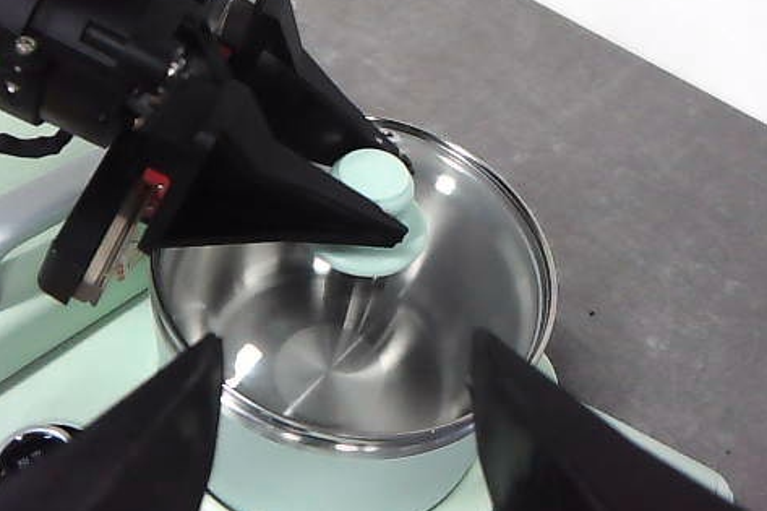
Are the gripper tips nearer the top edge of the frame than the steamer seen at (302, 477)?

Yes.

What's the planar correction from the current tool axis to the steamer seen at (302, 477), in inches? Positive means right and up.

[-0.6, -4.6]

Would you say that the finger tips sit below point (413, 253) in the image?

Yes.

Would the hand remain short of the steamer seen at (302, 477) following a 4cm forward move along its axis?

Yes.

